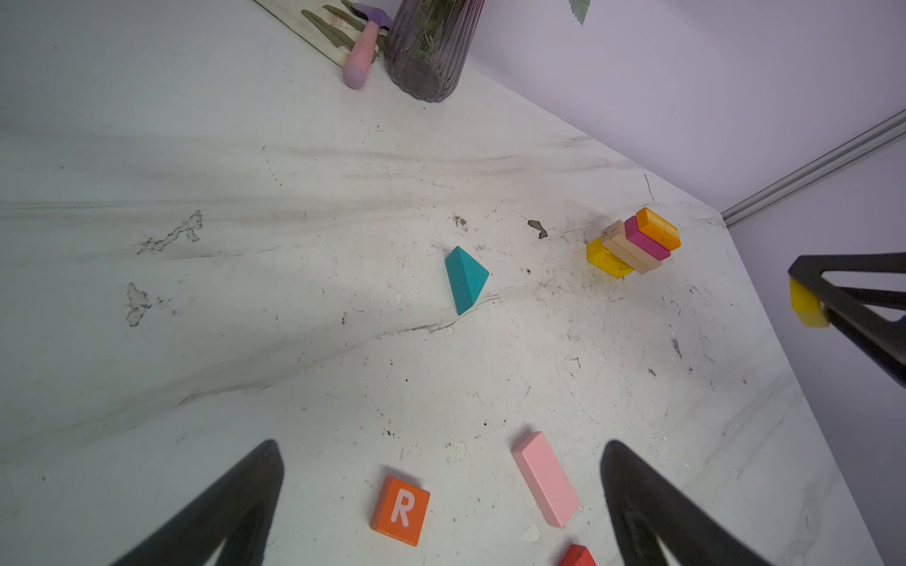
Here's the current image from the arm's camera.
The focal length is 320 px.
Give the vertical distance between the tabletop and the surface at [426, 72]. 28 millimetres
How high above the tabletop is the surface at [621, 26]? 142 millimetres
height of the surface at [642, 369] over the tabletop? 0 millimetres
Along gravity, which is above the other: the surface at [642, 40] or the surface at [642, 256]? the surface at [642, 40]
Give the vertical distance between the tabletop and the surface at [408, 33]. 51 millimetres
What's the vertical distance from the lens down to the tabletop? 255 millimetres
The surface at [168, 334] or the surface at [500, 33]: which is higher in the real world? the surface at [500, 33]
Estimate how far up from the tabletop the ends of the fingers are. 158 millimetres
